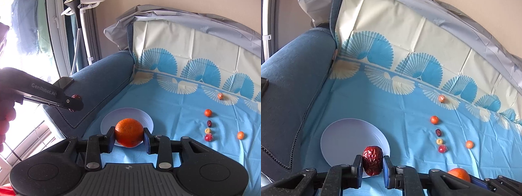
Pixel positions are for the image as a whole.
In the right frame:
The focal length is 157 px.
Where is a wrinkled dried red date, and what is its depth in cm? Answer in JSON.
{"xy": [372, 160], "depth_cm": 13.8}
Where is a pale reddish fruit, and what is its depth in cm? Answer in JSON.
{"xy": [441, 98], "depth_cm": 73.7}
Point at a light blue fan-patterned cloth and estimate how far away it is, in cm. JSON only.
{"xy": [398, 117], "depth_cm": 59.0}
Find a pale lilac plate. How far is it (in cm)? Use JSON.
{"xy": [344, 140], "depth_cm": 43.8}
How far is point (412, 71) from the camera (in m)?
0.758
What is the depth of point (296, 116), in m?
0.350
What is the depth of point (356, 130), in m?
0.474
